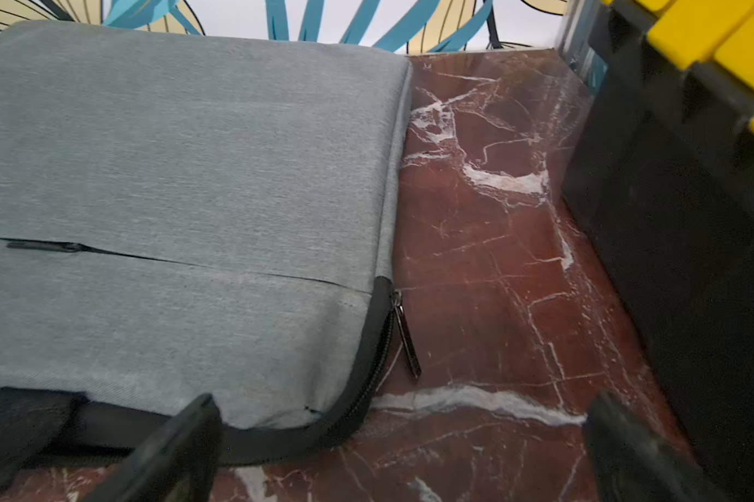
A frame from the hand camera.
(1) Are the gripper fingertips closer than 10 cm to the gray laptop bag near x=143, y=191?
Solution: nope
